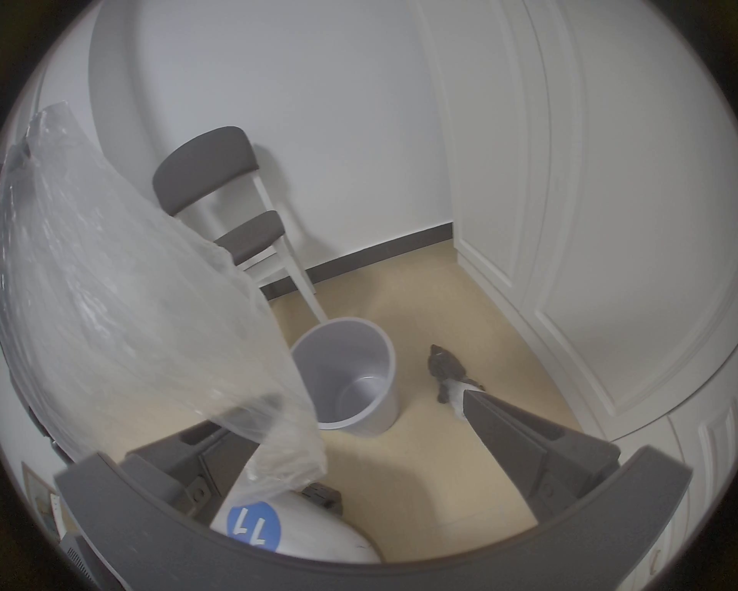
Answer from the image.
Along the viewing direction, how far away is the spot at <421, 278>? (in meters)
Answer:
Around 0.83 m
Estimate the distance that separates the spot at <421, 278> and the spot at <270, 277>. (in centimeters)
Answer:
Around 73 cm
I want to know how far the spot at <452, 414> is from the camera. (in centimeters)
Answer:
Around 42 cm
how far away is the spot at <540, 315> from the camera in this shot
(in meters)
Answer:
Around 0.39 m
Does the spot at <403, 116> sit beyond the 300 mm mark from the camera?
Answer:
Yes
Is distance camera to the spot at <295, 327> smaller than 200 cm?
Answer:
Yes
